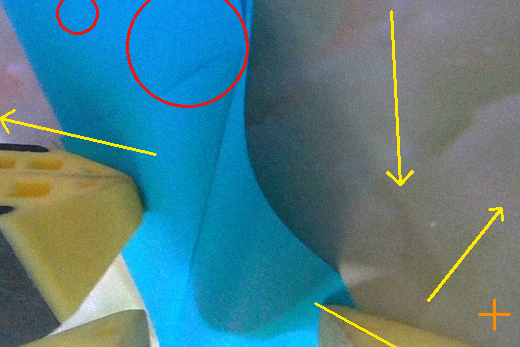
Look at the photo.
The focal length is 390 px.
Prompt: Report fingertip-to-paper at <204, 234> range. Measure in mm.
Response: 26

